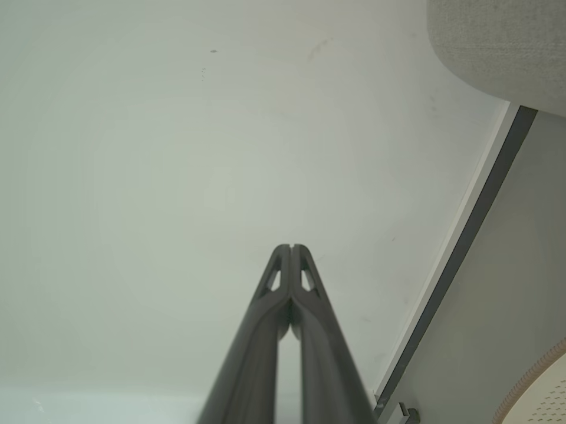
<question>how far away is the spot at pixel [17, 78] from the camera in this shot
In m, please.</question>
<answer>0.475m</answer>
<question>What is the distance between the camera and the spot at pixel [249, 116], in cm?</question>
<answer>51.6cm</answer>
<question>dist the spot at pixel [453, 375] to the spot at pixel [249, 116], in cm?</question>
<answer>76.9cm</answer>
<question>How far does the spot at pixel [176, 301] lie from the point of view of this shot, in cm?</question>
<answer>72.2cm</answer>
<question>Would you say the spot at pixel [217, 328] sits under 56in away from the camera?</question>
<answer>yes</answer>
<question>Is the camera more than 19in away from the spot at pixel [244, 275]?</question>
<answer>yes</answer>
